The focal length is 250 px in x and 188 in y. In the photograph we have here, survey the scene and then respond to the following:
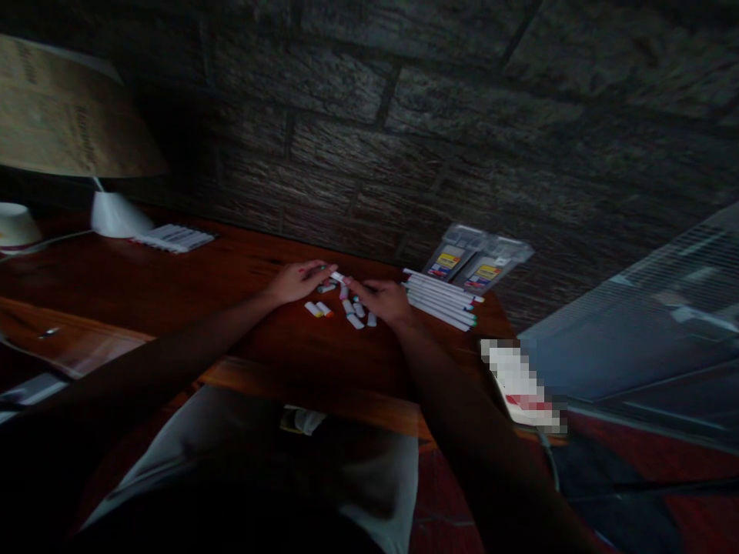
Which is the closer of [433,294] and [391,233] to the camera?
[433,294]

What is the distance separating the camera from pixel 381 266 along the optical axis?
0.596 meters

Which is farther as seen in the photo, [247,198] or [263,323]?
[247,198]

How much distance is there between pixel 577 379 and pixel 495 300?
1.040 metres

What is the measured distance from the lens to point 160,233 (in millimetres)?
464

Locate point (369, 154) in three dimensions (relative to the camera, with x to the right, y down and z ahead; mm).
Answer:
(-1, -303, 463)

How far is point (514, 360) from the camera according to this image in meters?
0.443

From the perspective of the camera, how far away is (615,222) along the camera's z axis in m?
0.498

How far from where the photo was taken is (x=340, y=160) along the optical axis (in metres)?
0.474

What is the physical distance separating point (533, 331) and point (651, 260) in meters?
2.239

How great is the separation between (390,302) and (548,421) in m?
0.269

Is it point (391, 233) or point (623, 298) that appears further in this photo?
point (623, 298)

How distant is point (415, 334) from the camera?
35.2 centimetres

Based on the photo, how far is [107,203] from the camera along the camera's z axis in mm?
407

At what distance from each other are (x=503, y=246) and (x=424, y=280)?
0.554ft

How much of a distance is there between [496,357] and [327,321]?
0.965ft

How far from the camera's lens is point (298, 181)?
1.692 feet

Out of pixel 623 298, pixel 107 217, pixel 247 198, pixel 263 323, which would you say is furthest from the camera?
pixel 623 298

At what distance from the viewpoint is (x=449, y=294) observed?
52.9cm

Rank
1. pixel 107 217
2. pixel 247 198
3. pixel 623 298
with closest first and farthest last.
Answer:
1. pixel 107 217
2. pixel 247 198
3. pixel 623 298

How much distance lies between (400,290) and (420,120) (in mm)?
373

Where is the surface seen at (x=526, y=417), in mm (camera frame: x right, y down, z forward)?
(195, 233, 319)

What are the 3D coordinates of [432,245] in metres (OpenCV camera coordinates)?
(0.141, -0.094, 0.571)
